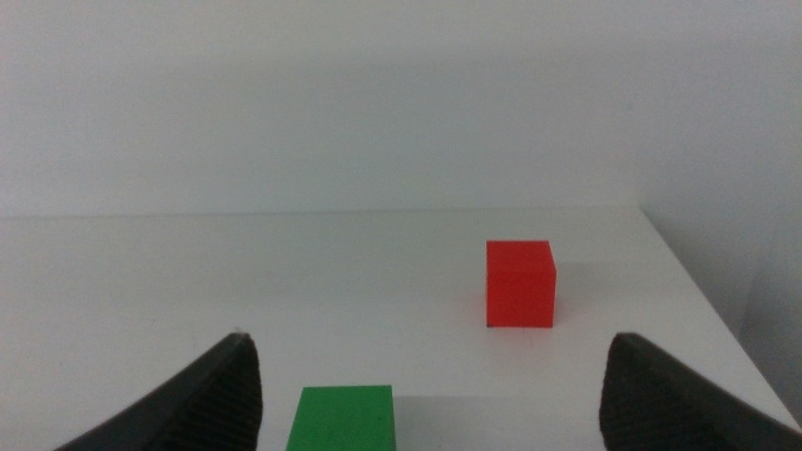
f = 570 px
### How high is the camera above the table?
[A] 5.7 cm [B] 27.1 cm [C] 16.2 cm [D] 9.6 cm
[B]

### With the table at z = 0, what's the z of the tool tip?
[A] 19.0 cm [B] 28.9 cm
[A]

